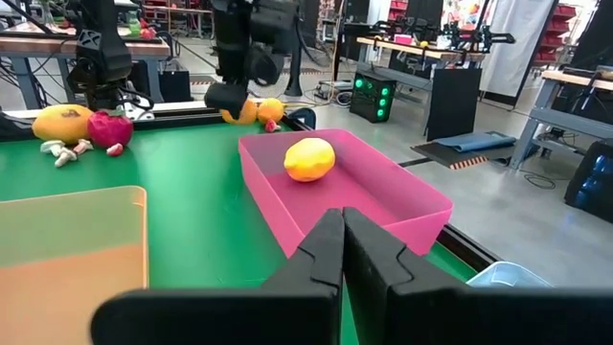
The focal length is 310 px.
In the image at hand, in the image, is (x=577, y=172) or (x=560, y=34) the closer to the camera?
(x=577, y=172)

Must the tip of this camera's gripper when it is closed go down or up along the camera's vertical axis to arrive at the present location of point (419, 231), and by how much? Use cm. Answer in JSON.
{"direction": "down", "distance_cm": 4.4}

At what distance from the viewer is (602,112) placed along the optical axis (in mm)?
2256

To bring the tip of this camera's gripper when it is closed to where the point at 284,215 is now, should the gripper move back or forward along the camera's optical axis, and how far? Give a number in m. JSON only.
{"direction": "forward", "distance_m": 0.204}

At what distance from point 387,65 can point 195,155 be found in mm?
3608

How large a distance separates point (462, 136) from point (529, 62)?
1.90 metres

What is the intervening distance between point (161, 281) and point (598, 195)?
2.83 m

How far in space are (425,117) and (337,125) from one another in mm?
917

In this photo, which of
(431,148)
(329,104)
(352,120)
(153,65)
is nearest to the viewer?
(153,65)

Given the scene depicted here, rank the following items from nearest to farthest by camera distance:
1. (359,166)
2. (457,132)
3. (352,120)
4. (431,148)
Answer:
(359,166) → (431,148) → (457,132) → (352,120)

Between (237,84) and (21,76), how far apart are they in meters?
1.64

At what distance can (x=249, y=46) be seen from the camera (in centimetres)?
50.8

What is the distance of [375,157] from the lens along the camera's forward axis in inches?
17.80

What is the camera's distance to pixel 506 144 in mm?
3131

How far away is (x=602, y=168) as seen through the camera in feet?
6.85

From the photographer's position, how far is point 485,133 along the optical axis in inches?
131.49

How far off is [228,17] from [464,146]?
2965 millimetres

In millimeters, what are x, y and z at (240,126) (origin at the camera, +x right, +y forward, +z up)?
(-143, 691, 100)

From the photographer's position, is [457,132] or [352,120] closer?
[457,132]

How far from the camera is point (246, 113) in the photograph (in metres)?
0.67

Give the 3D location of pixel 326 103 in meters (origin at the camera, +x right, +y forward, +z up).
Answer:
(0.269, 4.014, 0.867)

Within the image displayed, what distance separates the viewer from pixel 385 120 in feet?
11.88

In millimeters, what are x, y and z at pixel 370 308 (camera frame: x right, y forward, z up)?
(15, 73, -32)

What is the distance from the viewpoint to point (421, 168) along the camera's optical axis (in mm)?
2593

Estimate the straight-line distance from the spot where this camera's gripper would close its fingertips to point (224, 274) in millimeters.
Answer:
240

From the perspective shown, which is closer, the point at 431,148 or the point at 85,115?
the point at 85,115

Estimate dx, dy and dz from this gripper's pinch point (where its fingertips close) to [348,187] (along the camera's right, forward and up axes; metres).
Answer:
(0.056, 0.375, -0.007)
